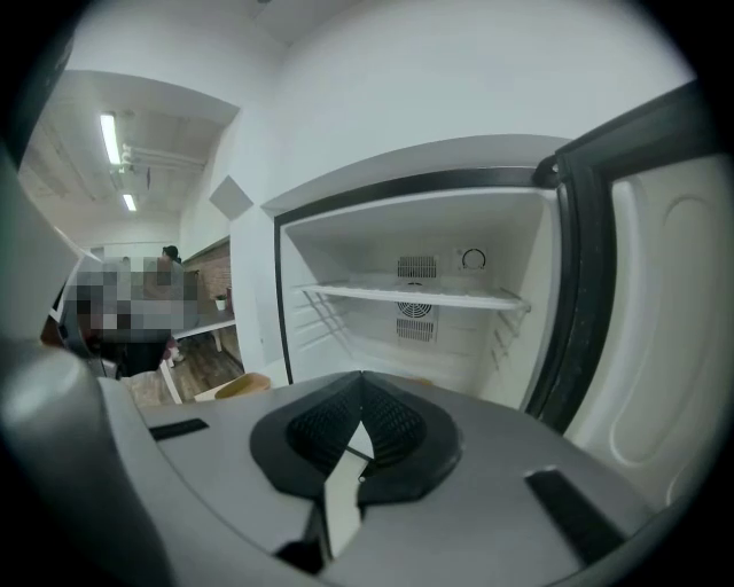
| farther of the surface at (x=517, y=229) and the surface at (x=279, y=180) | the surface at (x=279, y=180) |
| the surface at (x=401, y=375) range from camera | 43.4 cm |
| the surface at (x=399, y=359) or the surface at (x=279, y=186) in front | the surface at (x=399, y=359) |
| the surface at (x=443, y=307) z distance from camera | 35.8 cm |
| Distance (the surface at (x=399, y=359), the surface at (x=279, y=180)) | 87.9 cm |
| the surface at (x=258, y=318) depth from viewpoint | 84.3 cm |
